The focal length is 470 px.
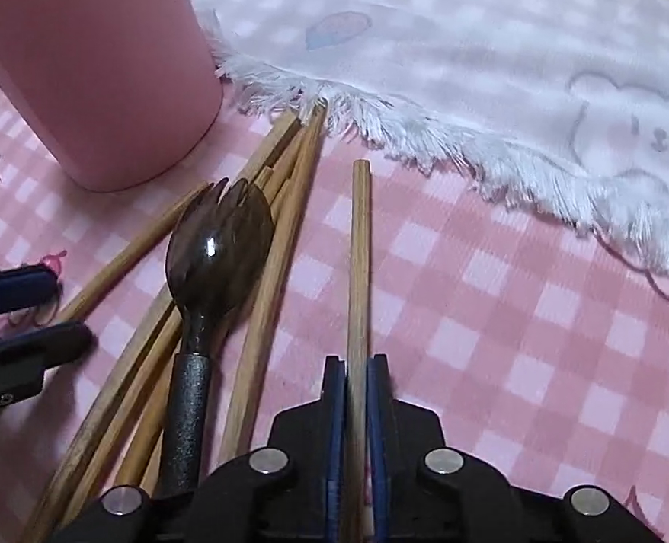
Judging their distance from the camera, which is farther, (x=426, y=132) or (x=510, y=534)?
(x=426, y=132)

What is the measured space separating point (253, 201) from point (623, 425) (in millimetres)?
132

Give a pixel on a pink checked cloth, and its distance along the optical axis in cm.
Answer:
[580, 393], 11.7 cm

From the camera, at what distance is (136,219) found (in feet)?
0.54

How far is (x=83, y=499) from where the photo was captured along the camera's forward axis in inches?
4.72

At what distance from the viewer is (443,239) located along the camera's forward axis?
0.471ft

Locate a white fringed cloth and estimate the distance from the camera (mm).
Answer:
(504,43), 176 mm

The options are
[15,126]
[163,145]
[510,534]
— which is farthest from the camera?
[15,126]

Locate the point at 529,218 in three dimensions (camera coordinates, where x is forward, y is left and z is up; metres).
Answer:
(0.142, -0.063, 0.017)

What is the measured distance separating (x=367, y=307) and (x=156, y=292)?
7.1cm

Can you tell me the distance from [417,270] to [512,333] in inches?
1.34

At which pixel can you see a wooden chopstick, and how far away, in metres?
(358, 256), 0.142 metres

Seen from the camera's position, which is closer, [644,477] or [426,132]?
[644,477]

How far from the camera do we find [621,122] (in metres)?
0.15

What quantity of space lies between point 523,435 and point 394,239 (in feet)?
0.23

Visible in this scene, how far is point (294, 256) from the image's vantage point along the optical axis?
0.487 feet

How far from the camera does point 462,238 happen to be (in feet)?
0.47

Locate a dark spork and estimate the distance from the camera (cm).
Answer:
[215,248], 14.0 cm

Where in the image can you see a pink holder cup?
(85, 43)

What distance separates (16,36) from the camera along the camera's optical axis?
102mm

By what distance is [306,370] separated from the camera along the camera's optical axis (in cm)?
13.3

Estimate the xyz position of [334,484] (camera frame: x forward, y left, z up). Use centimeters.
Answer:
(7.8, 0.0, -3.8)
